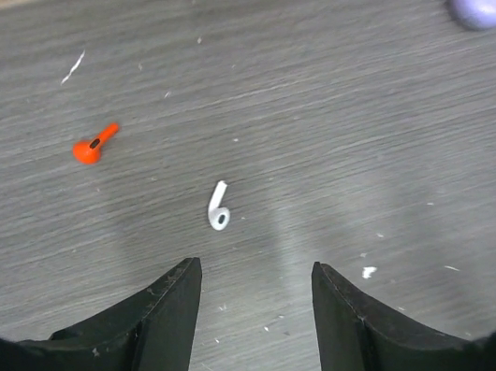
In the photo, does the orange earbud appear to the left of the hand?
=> yes
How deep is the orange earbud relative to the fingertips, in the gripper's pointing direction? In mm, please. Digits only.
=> 96
